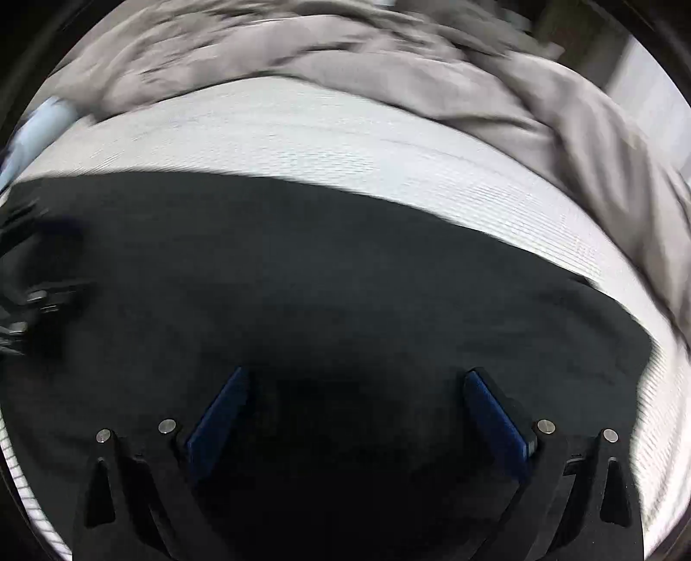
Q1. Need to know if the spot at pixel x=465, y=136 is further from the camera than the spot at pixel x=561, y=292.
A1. Yes

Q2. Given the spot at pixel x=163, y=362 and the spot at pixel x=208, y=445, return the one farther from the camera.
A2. The spot at pixel x=163, y=362

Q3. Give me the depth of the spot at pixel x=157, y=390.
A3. About 9.4 cm

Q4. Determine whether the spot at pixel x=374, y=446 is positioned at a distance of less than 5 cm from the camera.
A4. No

